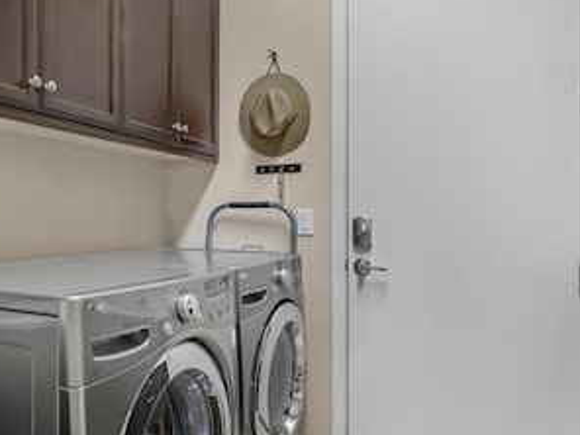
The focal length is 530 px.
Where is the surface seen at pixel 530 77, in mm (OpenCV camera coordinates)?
(843, -512, 2152)

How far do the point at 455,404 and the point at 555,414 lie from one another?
12.7 inches

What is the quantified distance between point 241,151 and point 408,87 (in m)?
0.76

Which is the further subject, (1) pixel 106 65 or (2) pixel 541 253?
(2) pixel 541 253

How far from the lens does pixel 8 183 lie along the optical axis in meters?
1.74

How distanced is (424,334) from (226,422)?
1.06 meters

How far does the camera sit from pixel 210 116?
8.03 feet

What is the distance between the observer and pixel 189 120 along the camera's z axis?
2238 mm

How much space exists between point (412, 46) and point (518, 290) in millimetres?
1028

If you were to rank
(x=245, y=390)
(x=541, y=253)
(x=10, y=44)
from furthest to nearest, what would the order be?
1. (x=541, y=253)
2. (x=245, y=390)
3. (x=10, y=44)

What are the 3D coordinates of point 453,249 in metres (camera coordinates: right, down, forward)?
(0.61, 0.12, 2.25)

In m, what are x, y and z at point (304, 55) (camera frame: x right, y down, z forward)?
(0.05, -0.72, 2.43)

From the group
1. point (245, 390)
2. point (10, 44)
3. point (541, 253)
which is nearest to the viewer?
point (10, 44)

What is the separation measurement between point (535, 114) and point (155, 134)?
1.39m

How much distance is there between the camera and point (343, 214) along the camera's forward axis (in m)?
2.36

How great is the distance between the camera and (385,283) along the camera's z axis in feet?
7.63

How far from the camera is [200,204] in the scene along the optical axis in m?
2.59

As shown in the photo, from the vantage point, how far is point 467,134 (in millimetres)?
2223

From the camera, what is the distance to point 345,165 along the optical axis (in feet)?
7.77

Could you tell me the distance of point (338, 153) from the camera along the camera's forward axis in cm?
237

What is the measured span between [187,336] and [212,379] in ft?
0.65

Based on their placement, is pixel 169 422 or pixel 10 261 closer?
pixel 169 422

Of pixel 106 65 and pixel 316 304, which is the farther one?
pixel 316 304
